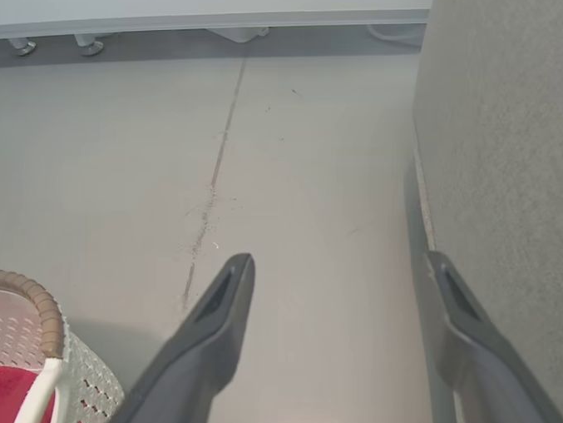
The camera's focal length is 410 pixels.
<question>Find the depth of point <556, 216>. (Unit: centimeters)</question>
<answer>About 13.2 centimeters.</answer>
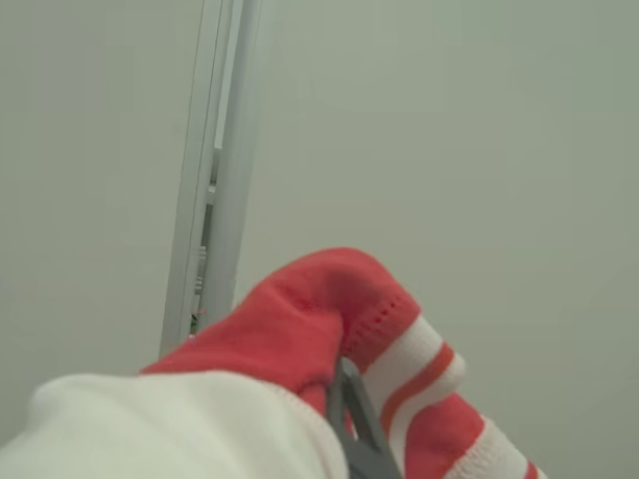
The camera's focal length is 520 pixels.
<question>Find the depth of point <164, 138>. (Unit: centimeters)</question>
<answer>About 56.2 centimeters.</answer>
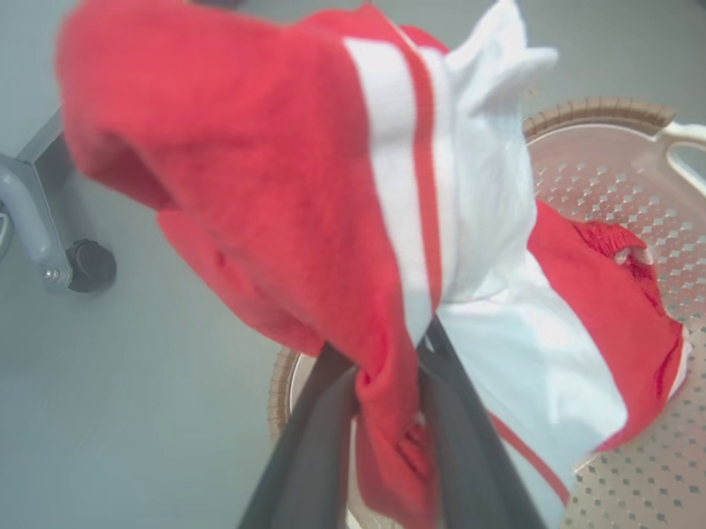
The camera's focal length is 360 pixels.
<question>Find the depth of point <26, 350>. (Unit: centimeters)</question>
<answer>About 52.5 centimeters.</answer>
